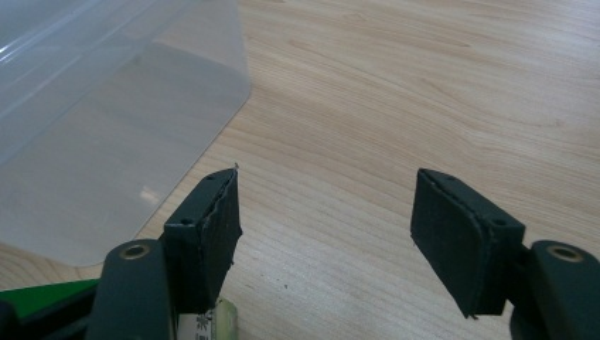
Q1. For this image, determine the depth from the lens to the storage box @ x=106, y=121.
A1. Approximately 13.2 centimeters

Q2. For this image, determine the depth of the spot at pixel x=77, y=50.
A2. Approximately 10.7 centimeters

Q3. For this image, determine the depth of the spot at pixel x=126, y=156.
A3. Approximately 15.0 centimeters

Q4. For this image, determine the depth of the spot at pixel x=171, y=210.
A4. Approximately 18.6 centimeters

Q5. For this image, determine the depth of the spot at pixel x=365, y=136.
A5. Approximately 21.1 centimeters

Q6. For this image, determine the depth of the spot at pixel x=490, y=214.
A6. Approximately 7.0 centimeters

